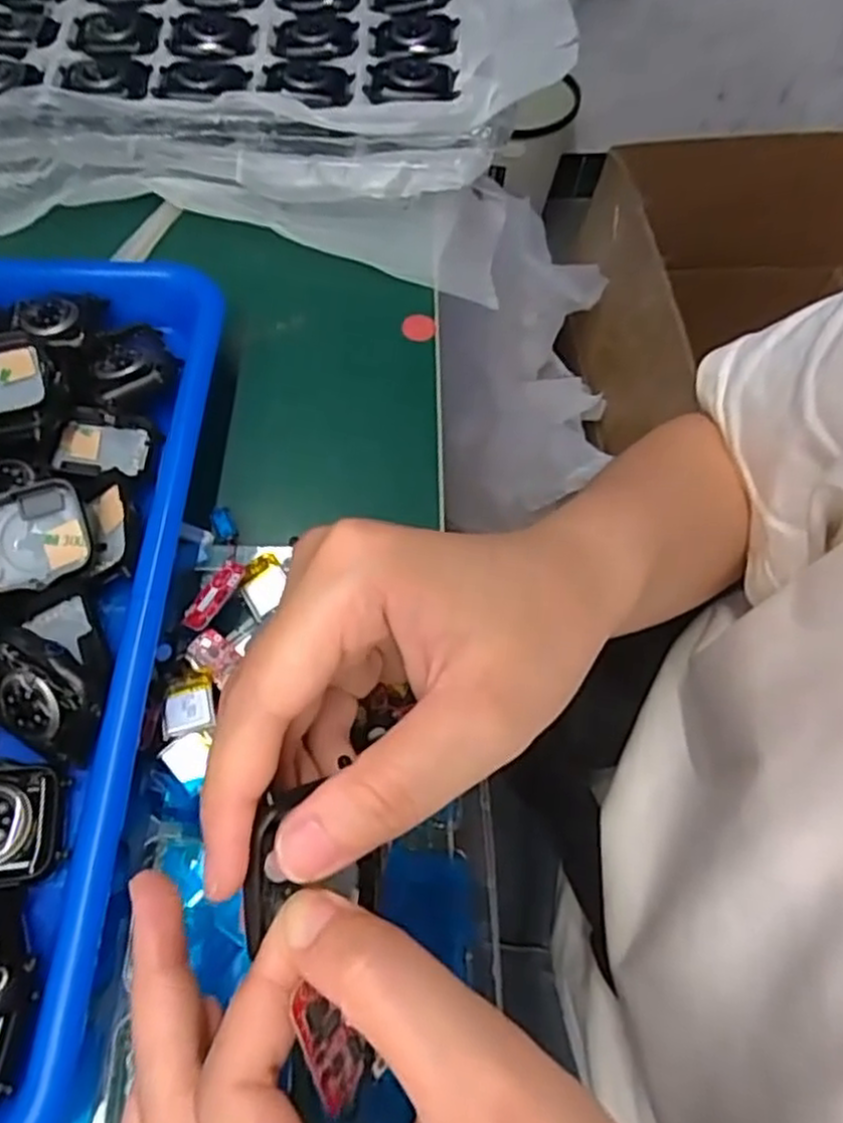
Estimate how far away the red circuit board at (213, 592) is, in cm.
27.7
